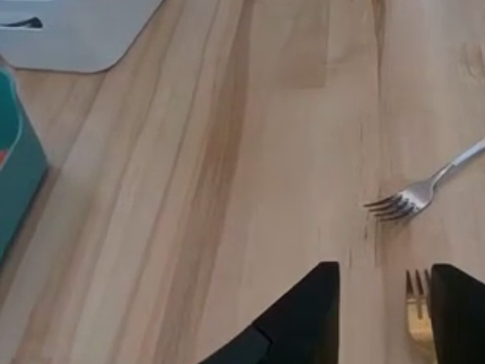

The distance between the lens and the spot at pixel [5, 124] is forty-four centimetres.
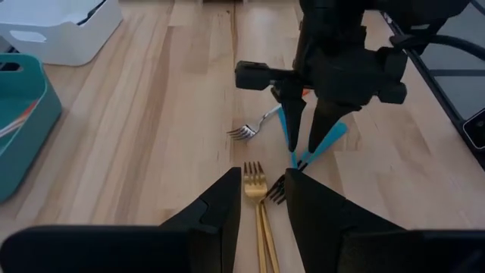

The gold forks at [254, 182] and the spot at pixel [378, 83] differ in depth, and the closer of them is the spot at pixel [378, 83].
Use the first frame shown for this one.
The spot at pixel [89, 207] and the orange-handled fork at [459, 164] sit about twenty-eight centimetres from each other.
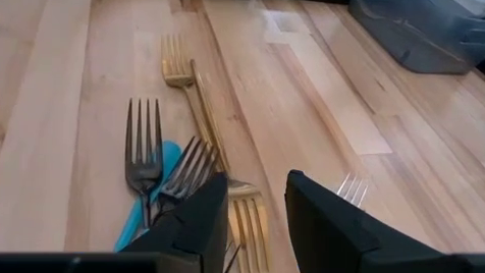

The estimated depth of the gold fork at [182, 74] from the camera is thirty-one centimetres.
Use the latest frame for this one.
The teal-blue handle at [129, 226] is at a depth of twenty centimetres.
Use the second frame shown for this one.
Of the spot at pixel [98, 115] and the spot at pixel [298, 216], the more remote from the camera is the spot at pixel [98, 115].
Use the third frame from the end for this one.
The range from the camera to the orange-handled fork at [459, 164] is thirty-five centimetres.
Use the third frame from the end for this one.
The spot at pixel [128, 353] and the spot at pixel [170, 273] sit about six centimetres from each other.
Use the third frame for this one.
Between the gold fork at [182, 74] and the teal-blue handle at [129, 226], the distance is sixteen centimetres.
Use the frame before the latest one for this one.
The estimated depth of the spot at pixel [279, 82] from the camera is twenty-six centimetres.
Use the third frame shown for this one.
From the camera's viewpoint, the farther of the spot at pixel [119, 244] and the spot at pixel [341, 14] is the spot at pixel [341, 14].
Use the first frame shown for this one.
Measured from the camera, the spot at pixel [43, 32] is forty-nine centimetres away.
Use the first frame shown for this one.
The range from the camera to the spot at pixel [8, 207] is thirty-nine centimetres.
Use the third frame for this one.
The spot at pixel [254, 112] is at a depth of thirty centimetres.
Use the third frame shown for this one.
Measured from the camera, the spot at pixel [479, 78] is forty-six centimetres away.
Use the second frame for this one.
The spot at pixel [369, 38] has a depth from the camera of fifty centimetres.
